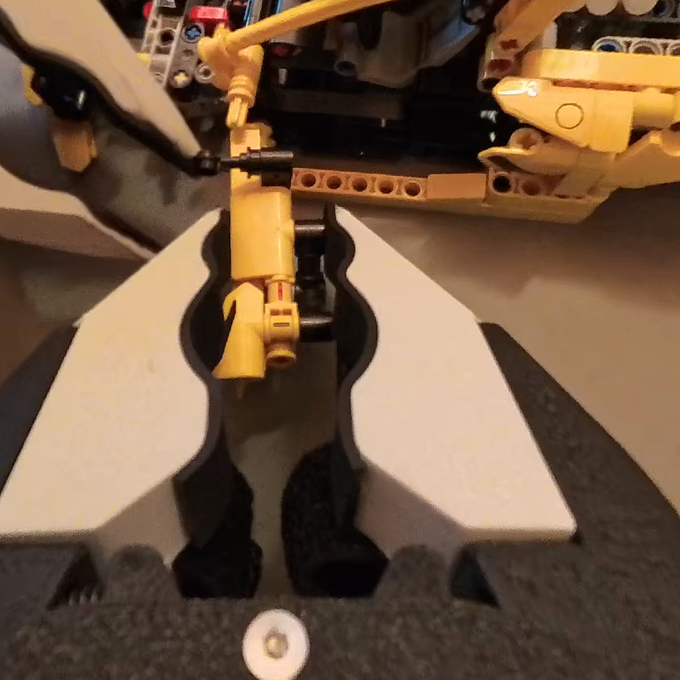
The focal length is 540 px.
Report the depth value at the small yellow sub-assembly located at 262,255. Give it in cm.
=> 12.7 centimeters
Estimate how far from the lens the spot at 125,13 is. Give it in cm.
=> 16.1 centimeters
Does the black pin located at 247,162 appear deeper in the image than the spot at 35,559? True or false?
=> True
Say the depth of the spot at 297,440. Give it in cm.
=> 16.1 centimeters
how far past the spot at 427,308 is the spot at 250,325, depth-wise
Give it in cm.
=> 2.2 centimeters
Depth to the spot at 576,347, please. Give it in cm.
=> 16.3 centimeters
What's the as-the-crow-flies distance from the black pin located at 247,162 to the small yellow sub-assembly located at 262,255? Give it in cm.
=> 2.3 centimeters
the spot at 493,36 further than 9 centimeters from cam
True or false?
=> True
